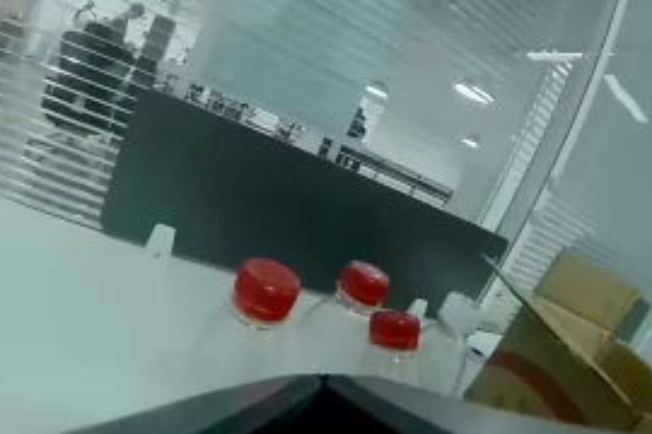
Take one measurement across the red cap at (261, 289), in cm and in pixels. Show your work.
Real size: about 3.0 cm
Edges: (238, 278), (294, 306)
Size in pixels = sqrt((294 - 238)^2 + (306 - 278)^2) = 63 px
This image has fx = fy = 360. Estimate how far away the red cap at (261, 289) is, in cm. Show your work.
Depth = focal length * real size / size in pixels = 360 * 3.0 / 63 = 17.1 cm
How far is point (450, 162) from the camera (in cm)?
77.6
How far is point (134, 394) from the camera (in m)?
0.312
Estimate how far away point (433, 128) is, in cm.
74.1
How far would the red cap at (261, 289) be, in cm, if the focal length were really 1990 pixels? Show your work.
Depth = focal length * real size / size in pixels = 1990 * 3.0 / 63 = 94.8 cm
